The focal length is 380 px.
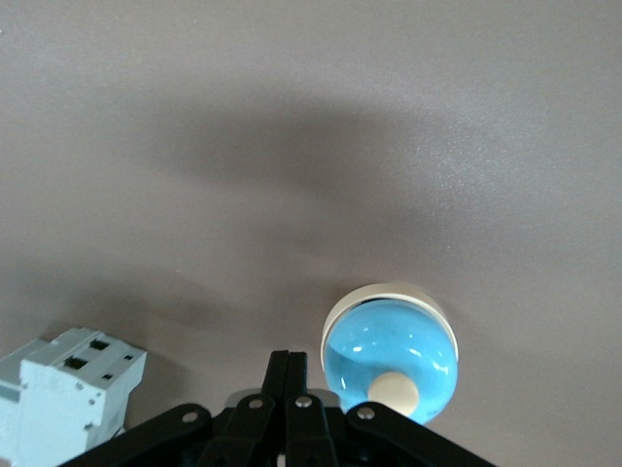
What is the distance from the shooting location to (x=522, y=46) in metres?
0.152

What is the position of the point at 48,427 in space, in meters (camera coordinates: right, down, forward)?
(-0.128, 0.093, 0.180)

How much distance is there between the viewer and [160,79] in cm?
17.2

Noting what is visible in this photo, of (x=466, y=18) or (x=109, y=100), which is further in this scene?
(x=109, y=100)

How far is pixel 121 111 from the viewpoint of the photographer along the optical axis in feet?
0.580

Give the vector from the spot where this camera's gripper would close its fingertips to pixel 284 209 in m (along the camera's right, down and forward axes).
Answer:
(-0.003, -0.072, 0.015)

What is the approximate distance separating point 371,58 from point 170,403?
207 millimetres

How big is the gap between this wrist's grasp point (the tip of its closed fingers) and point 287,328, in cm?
3.1

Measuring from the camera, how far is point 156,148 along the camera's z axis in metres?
0.179

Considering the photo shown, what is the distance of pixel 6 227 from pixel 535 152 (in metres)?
0.263

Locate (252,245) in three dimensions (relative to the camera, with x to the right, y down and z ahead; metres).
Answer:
(-0.030, 0.005, 0.184)

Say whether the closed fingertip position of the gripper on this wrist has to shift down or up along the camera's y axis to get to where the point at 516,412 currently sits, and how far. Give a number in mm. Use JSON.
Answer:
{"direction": "down", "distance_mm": 29}

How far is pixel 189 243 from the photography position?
18.8 cm

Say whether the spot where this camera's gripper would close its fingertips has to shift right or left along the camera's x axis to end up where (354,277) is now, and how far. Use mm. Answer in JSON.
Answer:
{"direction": "right", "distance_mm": 31}

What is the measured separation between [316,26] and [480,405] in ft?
0.643

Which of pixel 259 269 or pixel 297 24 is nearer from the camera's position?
pixel 297 24

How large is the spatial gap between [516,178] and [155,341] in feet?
0.646

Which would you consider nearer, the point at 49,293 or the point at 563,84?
the point at 563,84

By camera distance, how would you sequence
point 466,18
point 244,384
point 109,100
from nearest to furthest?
point 466,18 < point 109,100 < point 244,384

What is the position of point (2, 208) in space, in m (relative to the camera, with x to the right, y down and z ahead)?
(-0.163, -0.014, 0.195)

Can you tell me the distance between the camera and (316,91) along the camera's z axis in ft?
0.543

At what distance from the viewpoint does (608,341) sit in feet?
0.572

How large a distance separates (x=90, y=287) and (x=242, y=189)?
10.1 cm

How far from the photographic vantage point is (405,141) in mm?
166

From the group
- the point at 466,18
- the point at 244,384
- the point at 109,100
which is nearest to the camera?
the point at 466,18

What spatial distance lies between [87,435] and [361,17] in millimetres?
229

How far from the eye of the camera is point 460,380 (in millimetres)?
187
